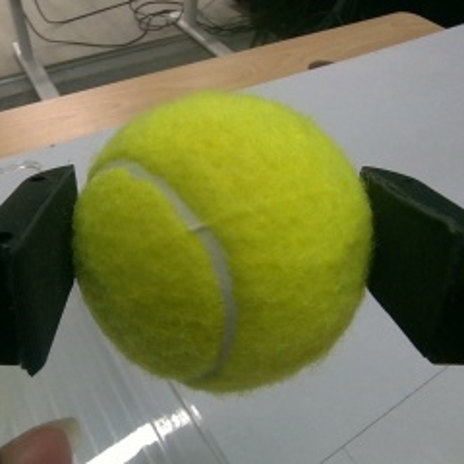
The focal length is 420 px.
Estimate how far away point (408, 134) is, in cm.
39.6
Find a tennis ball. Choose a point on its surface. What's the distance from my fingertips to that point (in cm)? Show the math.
Where the fingertips would meet: pixel (207, 213), depth ≈ 10.8 cm
Tennis ball: pixel (221, 219), depth ≈ 7.9 cm
Ahead = object depth − fingertip depth = 7.9 − 10.8 = -2.9 cm
Right of the fingertips ≈ 0.1 cm
Down from the fingertips ≈ 0.2 cm
Straight-line distance = √(ahead² + right² + down²) = √((-2.9)² + 0.1² + 0.2²) = 2.9 cm
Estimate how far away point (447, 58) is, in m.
0.507
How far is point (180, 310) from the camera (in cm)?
8.4
